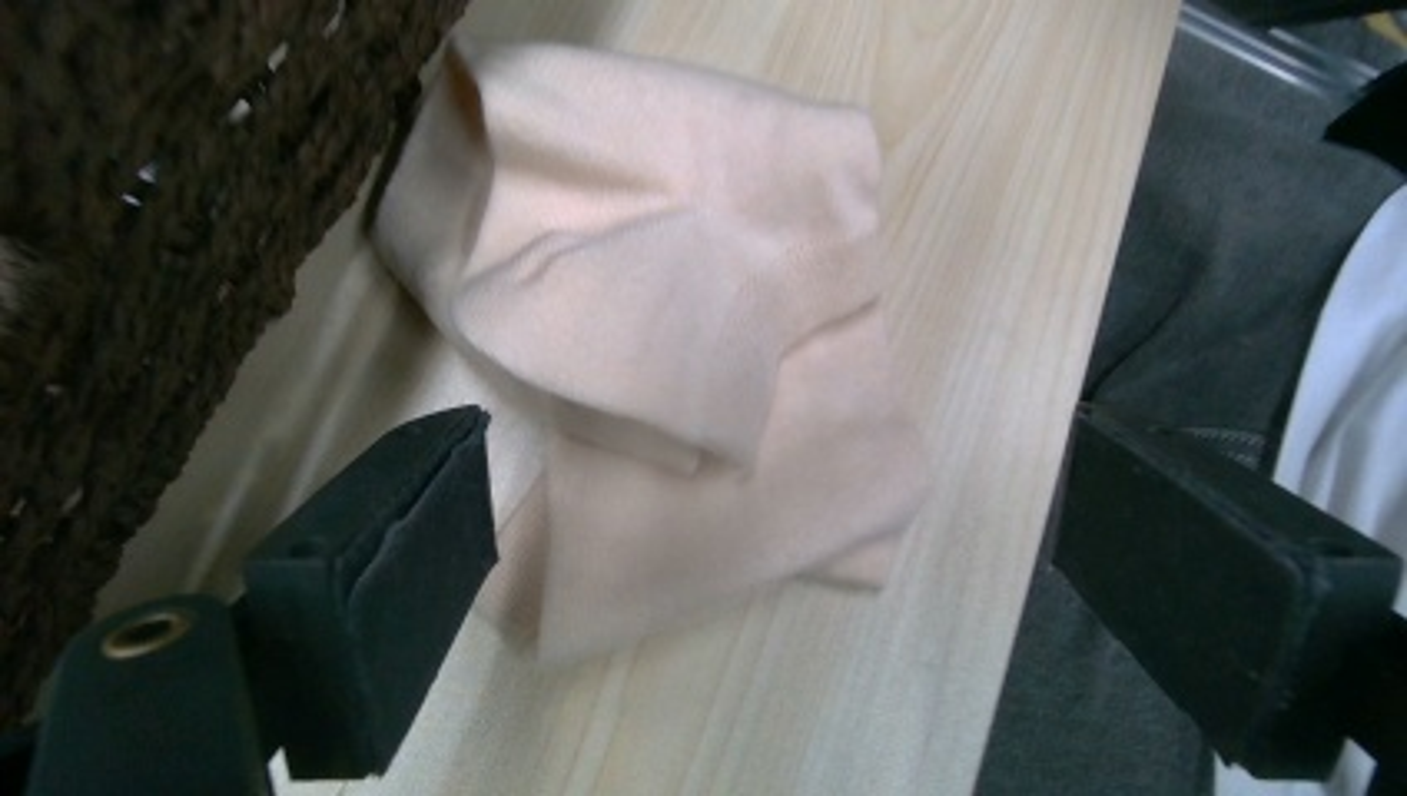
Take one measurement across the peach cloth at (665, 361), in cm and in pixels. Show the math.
Actual size ≈ 11.5 cm
Endpoints: (592, 55), (723, 600)
Apparent size = √((723 - 592)² + (600 - 55)²) = 561 px
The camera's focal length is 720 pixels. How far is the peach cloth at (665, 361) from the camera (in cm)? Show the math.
Distance = focal length · actual size / apparent size = 720 · 11.5 / 561 = 14.8 cm
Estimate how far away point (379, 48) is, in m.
0.138
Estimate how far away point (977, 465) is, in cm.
17.1
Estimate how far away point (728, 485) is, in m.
0.159
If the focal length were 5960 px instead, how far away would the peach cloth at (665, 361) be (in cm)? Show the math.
Distance = focal length · actual size / apparent size = 5960 · 11.5 / 561 = 122.2 cm
